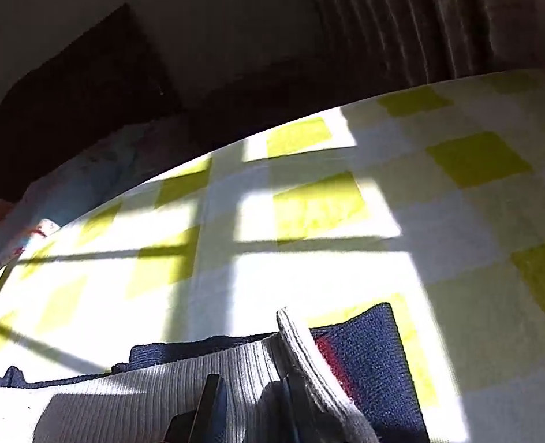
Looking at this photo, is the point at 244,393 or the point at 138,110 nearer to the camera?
the point at 244,393

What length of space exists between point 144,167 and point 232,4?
31.97 inches

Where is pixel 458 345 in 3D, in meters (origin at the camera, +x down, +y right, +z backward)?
(0.045, 0.074, -0.119)

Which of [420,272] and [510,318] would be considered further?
[420,272]

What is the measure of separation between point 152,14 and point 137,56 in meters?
0.206

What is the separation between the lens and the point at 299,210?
0.730 feet

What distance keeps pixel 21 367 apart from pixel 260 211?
223mm

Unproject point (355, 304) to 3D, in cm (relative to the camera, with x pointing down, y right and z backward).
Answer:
(3.6, 3.8, -15.4)

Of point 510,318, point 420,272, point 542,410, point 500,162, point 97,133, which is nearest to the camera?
point 542,410

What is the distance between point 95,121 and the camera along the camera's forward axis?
148.9cm

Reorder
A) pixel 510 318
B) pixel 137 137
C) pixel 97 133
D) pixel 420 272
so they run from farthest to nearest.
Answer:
pixel 97 133, pixel 137 137, pixel 420 272, pixel 510 318

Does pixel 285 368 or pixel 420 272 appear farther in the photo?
pixel 420 272

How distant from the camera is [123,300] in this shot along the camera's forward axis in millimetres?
225

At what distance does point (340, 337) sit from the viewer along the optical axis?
0.429ft

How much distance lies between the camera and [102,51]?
1.344 m

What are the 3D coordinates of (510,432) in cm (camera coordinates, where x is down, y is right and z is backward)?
(6.6, 8.4, -8.6)

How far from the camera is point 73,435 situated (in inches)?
5.10

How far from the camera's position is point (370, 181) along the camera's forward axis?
0.717ft

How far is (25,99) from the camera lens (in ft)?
4.598

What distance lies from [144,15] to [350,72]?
0.903 metres

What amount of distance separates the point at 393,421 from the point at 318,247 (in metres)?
0.104

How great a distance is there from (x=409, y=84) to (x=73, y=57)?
1426 millimetres

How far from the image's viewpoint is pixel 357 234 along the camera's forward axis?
0.616ft
